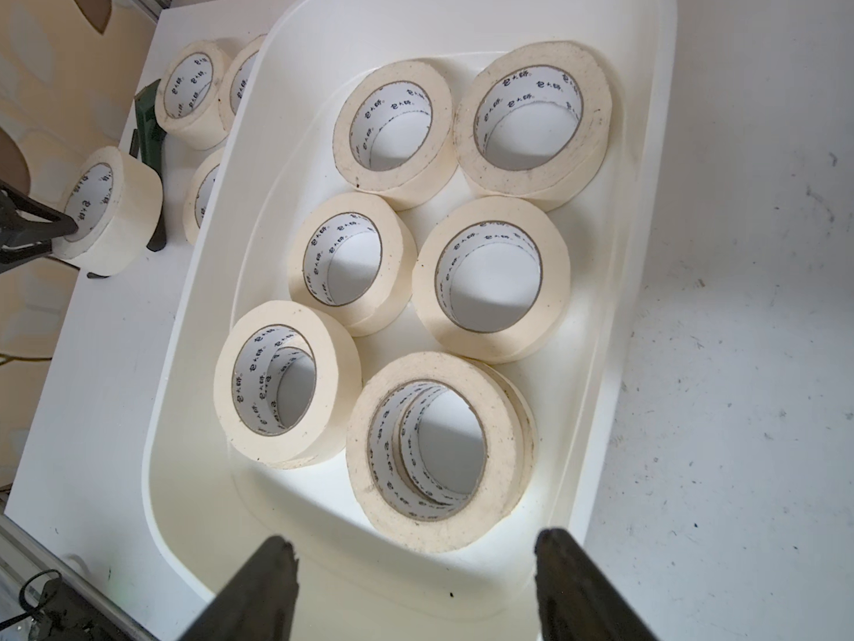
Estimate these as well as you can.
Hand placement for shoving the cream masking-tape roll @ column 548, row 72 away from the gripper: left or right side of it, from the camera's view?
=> left
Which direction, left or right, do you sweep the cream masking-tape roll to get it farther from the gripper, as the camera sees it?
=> right
